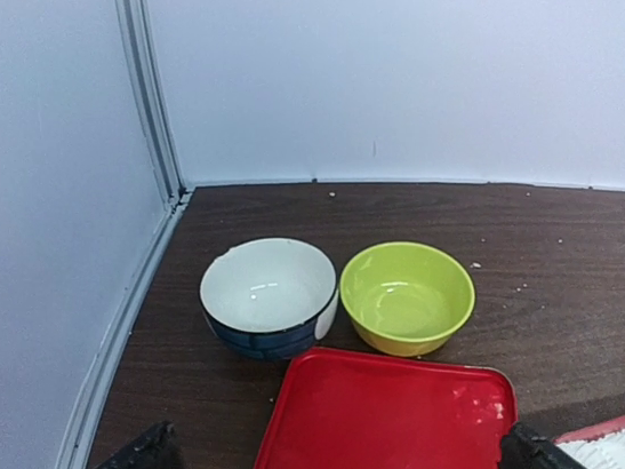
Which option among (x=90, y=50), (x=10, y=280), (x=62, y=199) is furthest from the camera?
(x=90, y=50)

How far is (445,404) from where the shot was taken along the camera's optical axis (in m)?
0.27

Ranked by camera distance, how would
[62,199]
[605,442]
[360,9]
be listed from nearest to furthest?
1. [605,442]
2. [62,199]
3. [360,9]

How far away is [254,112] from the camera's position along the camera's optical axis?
0.53 m

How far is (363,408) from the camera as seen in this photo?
0.28m

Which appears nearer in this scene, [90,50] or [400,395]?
[400,395]

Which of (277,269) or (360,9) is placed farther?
(360,9)

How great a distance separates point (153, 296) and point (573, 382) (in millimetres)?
426

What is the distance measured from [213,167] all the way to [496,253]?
1.386 ft

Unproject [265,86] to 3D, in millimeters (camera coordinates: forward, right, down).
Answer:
(502, -66, -203)

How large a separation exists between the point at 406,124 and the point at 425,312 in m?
0.30

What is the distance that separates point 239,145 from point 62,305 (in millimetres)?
337

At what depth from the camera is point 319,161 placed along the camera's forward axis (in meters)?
0.56

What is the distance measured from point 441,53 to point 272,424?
477 millimetres

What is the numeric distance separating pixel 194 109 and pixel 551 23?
0.52 metres

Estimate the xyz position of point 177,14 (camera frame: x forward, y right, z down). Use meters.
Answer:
(0.441, -0.185, -0.295)

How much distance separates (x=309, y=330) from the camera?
0.28 m

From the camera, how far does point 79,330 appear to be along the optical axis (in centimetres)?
34.4

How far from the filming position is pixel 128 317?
1.218 ft

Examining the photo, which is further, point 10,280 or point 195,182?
point 195,182

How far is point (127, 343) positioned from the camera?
339 millimetres

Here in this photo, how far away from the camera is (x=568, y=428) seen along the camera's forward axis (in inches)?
9.40

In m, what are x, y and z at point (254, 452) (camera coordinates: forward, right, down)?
(0.255, -0.046, 0.162)
